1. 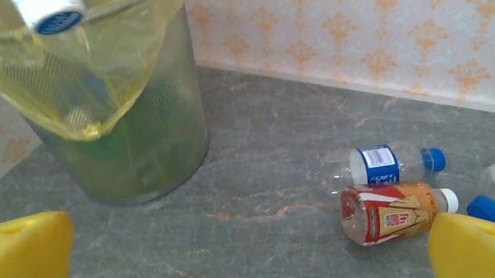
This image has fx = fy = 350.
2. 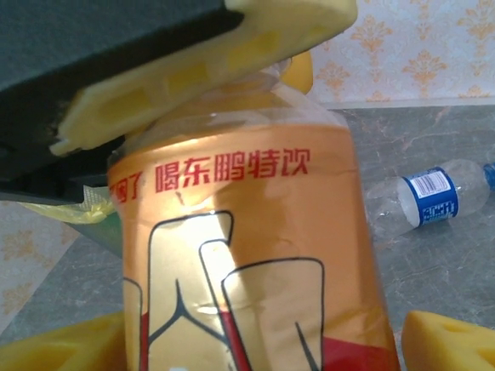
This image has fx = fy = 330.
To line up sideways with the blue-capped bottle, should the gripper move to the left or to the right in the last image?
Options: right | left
right

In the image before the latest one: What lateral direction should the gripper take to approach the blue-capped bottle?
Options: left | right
right

